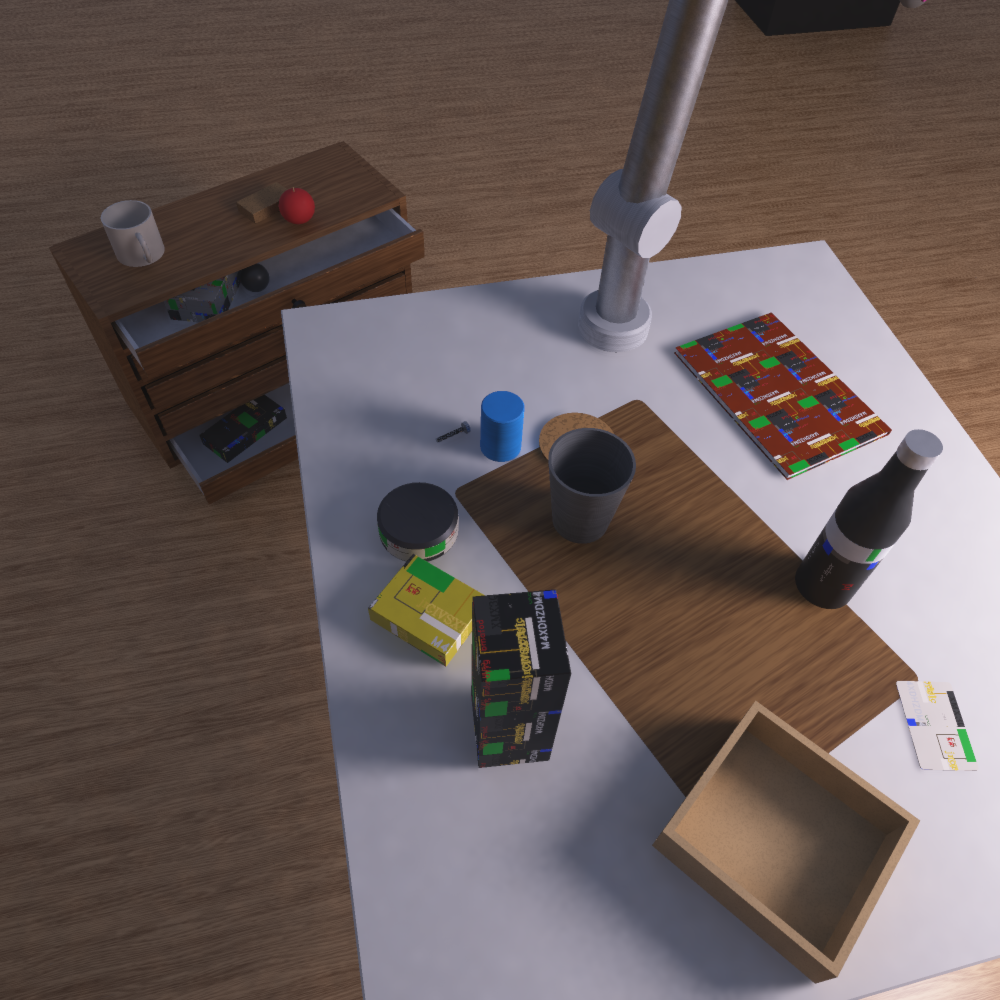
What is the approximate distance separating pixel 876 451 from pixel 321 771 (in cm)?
104.6

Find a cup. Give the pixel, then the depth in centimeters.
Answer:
[589, 473], 87.7 centimeters

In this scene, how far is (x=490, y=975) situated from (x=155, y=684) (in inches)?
42.93

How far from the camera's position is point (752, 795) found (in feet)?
2.370

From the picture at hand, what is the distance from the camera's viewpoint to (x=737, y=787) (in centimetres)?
72.6

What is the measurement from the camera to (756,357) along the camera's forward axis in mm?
1038

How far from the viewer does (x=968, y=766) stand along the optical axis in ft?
2.449

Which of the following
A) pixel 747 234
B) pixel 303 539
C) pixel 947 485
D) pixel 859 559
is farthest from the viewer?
pixel 747 234

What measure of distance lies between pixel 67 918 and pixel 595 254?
1949 mm

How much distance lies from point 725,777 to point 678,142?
2.077 ft

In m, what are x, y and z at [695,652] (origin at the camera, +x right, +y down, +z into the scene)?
(0.193, 0.151, 0.805)

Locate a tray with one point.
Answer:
(789, 842)

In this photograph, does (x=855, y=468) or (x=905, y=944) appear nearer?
(x=905, y=944)

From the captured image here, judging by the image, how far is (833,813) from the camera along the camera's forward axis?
716 millimetres

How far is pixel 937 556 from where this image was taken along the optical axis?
882mm

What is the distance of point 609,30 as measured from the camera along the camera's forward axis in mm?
3099

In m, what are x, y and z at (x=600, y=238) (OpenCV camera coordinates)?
(0.290, -0.755, 2.352)

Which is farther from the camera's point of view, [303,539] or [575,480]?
[303,539]

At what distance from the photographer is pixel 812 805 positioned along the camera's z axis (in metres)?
0.719
